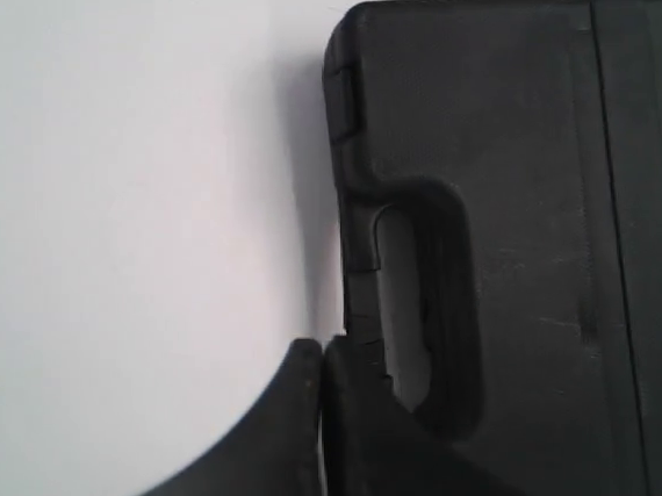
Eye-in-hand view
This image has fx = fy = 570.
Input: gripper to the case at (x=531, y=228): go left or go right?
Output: right
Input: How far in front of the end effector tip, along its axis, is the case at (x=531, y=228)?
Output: 138 millimeters
